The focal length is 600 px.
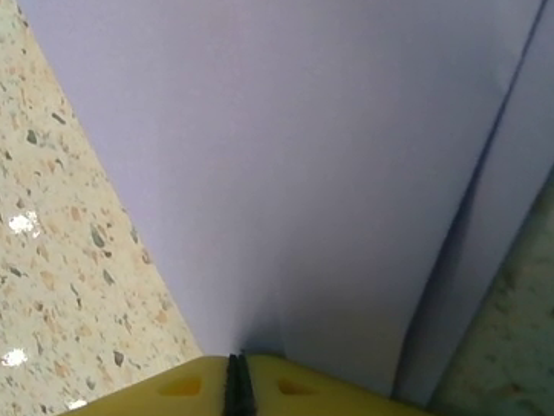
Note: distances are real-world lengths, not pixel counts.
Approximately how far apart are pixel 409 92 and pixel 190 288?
0.156ft

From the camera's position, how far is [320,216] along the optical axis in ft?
0.246

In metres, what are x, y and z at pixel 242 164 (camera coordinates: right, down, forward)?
(-0.005, -0.006, 0.078)

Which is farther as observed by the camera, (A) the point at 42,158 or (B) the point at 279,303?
(A) the point at 42,158

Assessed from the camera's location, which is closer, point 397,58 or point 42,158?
point 397,58

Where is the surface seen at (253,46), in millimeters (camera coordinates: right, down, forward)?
(-3, -19, 71)

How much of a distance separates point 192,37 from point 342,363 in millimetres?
48

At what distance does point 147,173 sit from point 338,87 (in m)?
0.036

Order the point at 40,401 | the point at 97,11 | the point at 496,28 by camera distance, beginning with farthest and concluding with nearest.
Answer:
1. the point at 40,401
2. the point at 97,11
3. the point at 496,28

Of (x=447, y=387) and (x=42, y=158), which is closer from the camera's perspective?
(x=447, y=387)

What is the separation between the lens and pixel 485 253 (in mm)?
67

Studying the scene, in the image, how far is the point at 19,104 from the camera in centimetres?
10.8

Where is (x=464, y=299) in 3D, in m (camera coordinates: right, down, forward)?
(0.021, 0.010, 0.070)

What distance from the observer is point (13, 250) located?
0.127m

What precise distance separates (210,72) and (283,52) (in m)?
0.012

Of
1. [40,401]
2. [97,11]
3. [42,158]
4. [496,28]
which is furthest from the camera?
[40,401]

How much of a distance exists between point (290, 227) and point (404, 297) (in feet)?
0.054

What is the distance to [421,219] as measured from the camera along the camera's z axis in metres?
0.068

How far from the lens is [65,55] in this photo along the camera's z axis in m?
0.093

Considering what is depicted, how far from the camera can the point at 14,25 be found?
101mm

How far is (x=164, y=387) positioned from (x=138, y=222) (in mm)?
29

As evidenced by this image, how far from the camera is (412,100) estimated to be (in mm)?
64

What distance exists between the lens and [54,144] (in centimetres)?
10.6
